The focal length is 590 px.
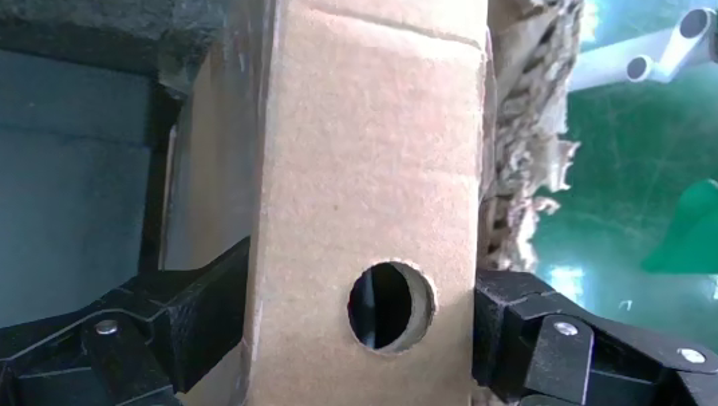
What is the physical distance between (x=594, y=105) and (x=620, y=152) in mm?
137

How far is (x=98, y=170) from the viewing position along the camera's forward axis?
33.7 cm

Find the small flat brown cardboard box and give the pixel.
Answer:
(367, 207)

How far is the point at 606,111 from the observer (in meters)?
1.401

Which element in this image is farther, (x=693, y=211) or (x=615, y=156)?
(x=615, y=156)

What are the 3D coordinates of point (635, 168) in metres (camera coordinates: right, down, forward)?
(0.654, -0.082, 1.451)

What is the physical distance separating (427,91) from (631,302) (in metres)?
1.508

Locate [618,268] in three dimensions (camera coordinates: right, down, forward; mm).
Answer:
(614, 158, 1441)

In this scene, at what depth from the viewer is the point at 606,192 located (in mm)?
1413

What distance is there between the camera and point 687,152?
1.524 m

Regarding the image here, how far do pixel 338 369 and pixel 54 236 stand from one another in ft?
0.886

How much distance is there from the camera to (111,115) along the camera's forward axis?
13.08 inches

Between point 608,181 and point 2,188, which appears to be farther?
point 608,181

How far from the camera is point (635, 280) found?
4.822 ft

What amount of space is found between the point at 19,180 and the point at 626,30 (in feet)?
4.499

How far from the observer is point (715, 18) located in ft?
2.562

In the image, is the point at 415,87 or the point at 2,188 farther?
the point at 2,188

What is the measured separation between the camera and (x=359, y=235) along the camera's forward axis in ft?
0.409
